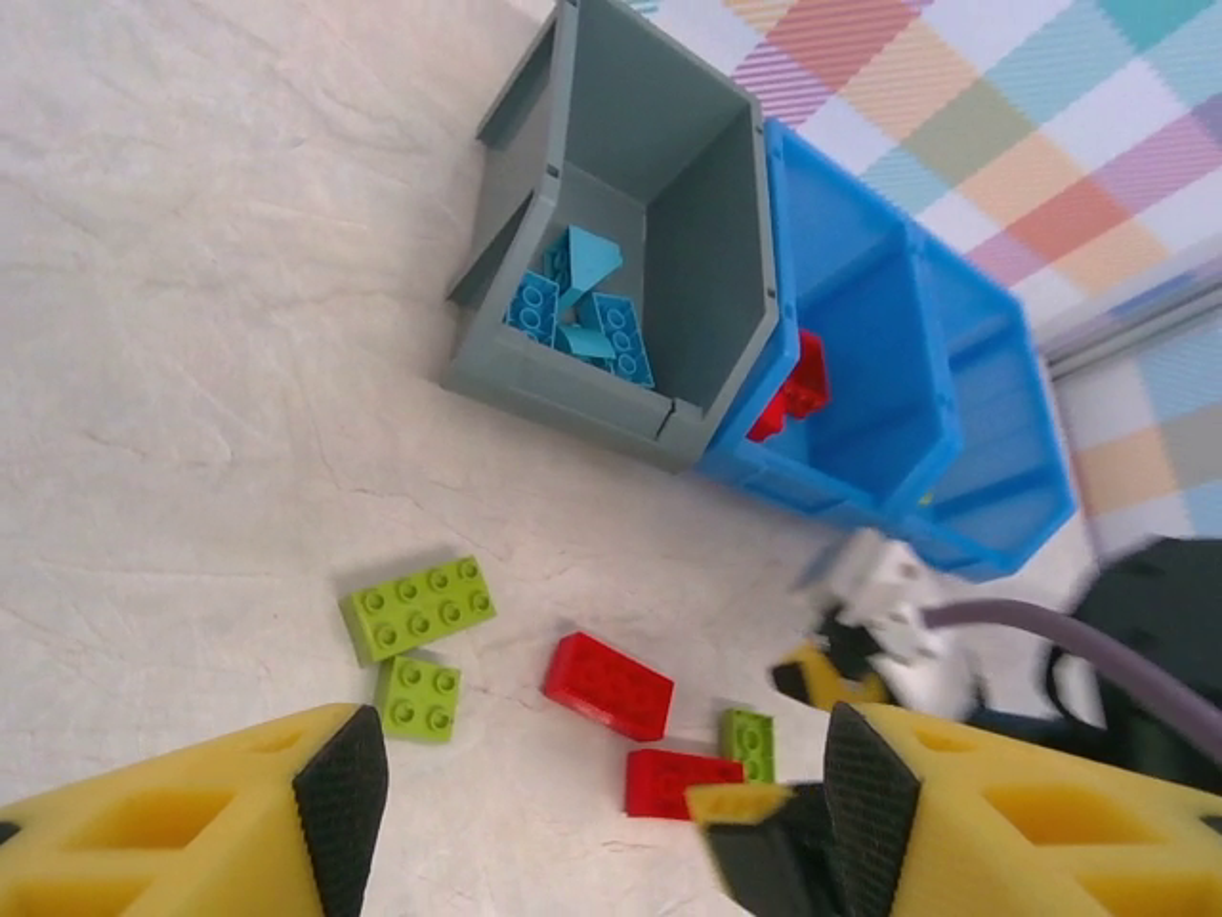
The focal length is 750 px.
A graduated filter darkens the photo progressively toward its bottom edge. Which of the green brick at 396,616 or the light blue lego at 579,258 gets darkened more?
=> the green brick
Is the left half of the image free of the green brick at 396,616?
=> no
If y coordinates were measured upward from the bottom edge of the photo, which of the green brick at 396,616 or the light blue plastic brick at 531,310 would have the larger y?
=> the light blue plastic brick
